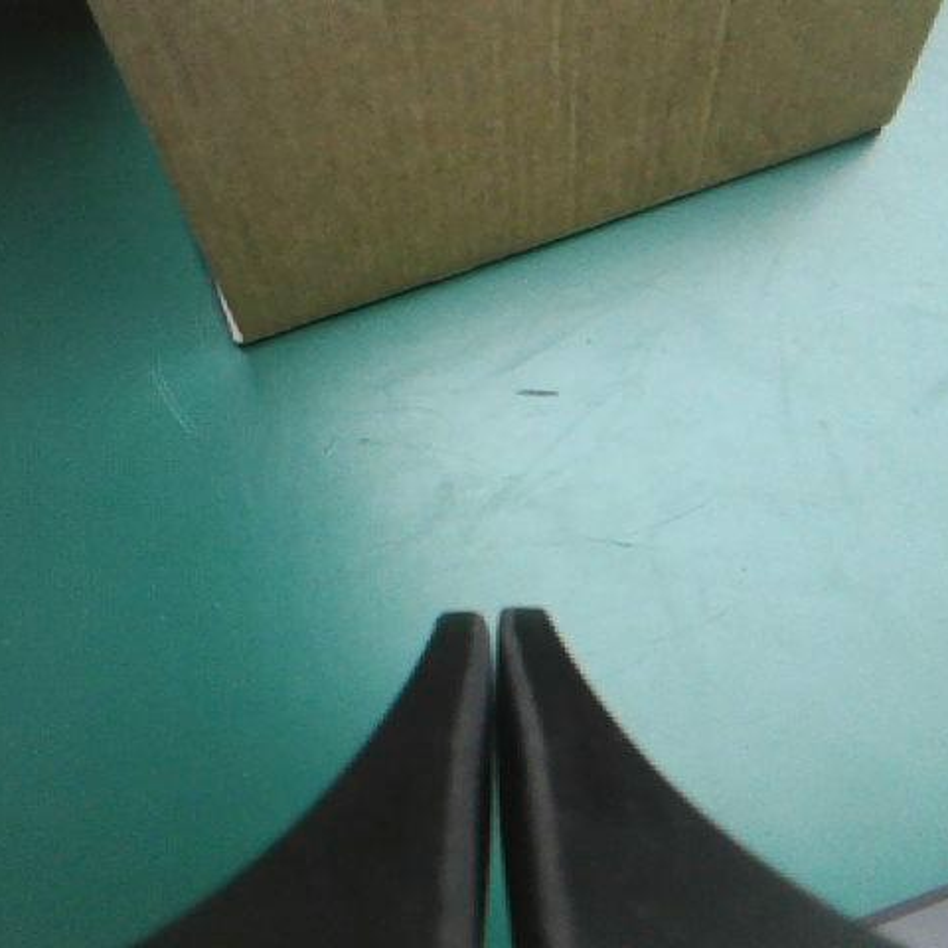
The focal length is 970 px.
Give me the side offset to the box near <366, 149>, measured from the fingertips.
24 mm to the left
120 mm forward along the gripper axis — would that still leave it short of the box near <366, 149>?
no
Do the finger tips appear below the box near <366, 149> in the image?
yes
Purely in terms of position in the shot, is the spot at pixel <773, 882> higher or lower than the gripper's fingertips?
lower
